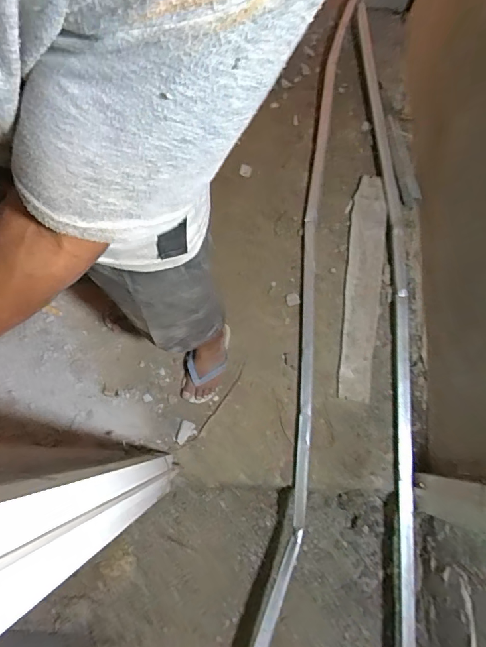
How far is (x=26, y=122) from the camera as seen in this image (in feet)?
0.691

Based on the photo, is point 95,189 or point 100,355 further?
point 100,355

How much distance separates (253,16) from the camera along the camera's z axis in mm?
145

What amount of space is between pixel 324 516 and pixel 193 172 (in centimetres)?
115.0

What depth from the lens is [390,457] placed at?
109.0cm

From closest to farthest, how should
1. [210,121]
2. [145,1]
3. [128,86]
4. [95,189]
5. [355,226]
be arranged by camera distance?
[145,1] < [128,86] < [210,121] < [95,189] < [355,226]

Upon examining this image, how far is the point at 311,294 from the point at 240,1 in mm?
1053

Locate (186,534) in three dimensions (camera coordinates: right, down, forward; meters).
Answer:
(-0.158, 0.589, 1.174)

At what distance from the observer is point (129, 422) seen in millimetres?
1109

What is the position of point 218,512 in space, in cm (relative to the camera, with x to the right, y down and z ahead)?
(-7.0, 53.3, 118.5)

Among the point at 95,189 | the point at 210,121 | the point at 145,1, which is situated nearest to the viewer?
the point at 145,1

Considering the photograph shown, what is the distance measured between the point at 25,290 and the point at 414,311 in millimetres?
1074

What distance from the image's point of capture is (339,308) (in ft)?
3.924

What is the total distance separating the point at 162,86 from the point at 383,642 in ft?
4.458

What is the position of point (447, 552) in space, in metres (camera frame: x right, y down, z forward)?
(0.463, 0.521, 0.957)

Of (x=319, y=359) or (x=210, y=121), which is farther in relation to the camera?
(x=319, y=359)

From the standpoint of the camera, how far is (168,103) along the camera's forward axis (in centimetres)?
18.2

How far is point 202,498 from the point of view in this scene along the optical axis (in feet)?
3.899

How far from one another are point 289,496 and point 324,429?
0.682 ft

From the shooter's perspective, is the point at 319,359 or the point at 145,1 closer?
the point at 145,1

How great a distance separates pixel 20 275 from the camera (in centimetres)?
30.6

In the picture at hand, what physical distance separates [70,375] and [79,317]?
16.3 centimetres

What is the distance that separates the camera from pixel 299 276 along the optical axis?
121.2 cm
